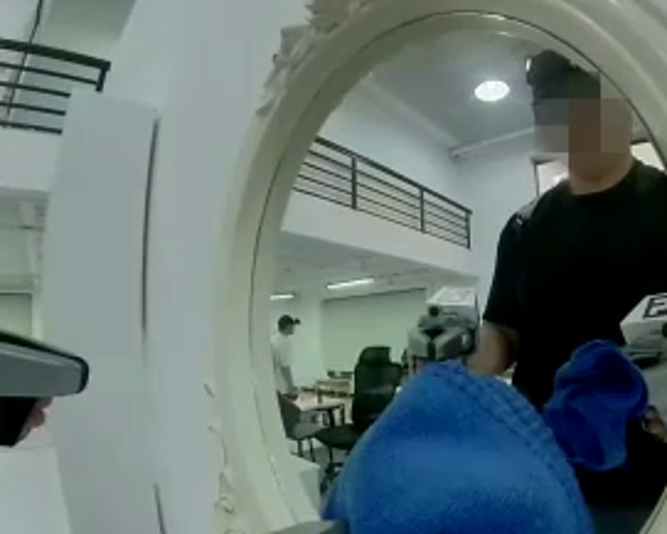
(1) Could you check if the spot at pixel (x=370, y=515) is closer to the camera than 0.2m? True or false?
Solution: true
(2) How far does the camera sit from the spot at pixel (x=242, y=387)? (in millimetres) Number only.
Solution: 456
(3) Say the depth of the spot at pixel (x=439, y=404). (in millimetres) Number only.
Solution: 102
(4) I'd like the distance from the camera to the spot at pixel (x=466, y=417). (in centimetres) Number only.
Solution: 9.9
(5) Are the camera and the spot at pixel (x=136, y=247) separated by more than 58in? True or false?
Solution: false
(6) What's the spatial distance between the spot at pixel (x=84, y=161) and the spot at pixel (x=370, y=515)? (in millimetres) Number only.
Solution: 1150
